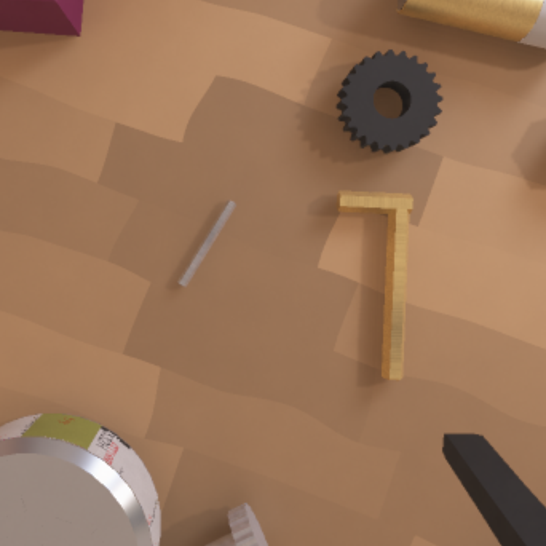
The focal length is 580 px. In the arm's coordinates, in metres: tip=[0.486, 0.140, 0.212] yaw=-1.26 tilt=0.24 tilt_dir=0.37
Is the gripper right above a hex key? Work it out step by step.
Hex key: pixel (395, 267)
Where the gripper would land: (214, 331)
Error right in the image ≈ 0.070 m
Error up in the image ≈ 0.025 m
Image right, in the arm's axes = (cos(yaw), sin(yaw)) = (cos(-1.26), sin(-1.26)) = (0.306, -0.952)
Image up, in the arm's axes = (-sin(yaw), cos(yaw)) = (0.952, 0.306)
Move = error right × image right + error up × image up = 0.070 × (0.306, -0.952) + 0.025 × (0.952, 0.306) = (0.045, -0.059) m
Goal = tip + move = (0.486, 0.140) + (0.045, -0.059) = (0.531, 0.081) m
Length of the move = √(0.045² + (-0.059)²) = 0.074 m
Lined up (within 0.02 m)? 0.074 ≥ 0.02, so no
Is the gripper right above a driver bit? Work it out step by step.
Driver bit: pixel (206, 243)
Where the gripper would land: (214, 331)
Error right in the image ≈ -0.002 m
Error up in the image ≈ 0.035 m
Image right, in the arm's axes = (cos(yaw), sin(yaw)) = (cos(-1.26), sin(-1.26)) = (0.306, -0.952)
Image up, in the arm's axes = (-sin(yaw), cos(yaw)) = (0.952, 0.306)
Move = error right × image right + error up × image up = -0.002 × (0.306, -0.952) + 0.035 × (0.952, 0.306) = (0.033, 0.013) m
Goal = tip + move = (0.486, 0.140) + (0.033, 0.013) = (0.519, 0.153) m
Length of the move = √(0.033² + 0.013²) = 0.035 m
Lined up (within 0.02 m)? 0.035 ≥ 0.02, so no
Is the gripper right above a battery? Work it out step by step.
Battery: pixel (500, 7)
Where the gripper would land: (214, 331)
Error right in the image ≈ 0.107 m
Error up in the image ≈ 0.121 m
Image right, in the arm's axes = (cos(yaw), sin(yaw)) = (cos(-1.26), sin(-1.26)) = (0.306, -0.952)
Image up, in the arm's axes = (-sin(yaw), cos(yaw)) = (0.952, 0.306)
Move = error right × image right + error up × image up = 0.107 × (0.306, -0.952) + 0.121 × (0.952, 0.306) = (0.148, -0.065) m
Goal = tip + move = (0.486, 0.140) + (0.148, -0.065) = (0.634, 0.075) m
Length of the move = √(0.148² + (-0.065)²) = 0.162 m
Lined up (within 0.02 m)? 0.162 ≥ 0.02, so no
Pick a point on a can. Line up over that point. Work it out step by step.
Can: pixel (47, 519)
Where the gripper would land: (214, 331)
Error right in the image ≈ -0.057 m
Error up in the image ≈ -0.056 m
Image right, in the arm's axes = (cos(yaw), sin(yaw)) = (cos(-1.26), sin(-1.26)) = (0.306, -0.952)
Image up, in the arm's axes = (-sin(yaw), cos(yaw)) = (0.952, 0.306)
Move = error right × image right + error up × image up = -0.057 × (0.306, -0.952) + (-0.056) × (0.952, 0.306) = (-0.071, 0.037) m
Goal = tip + move = (0.486, 0.140) + (-0.071, 0.037) = (0.415, 0.177) m
Length of the move = √((-0.071)² + 0.037²) = 0.080 m
Lined up to begin with (within 0.02 m)? 0.080 ≥ 0.02, so no
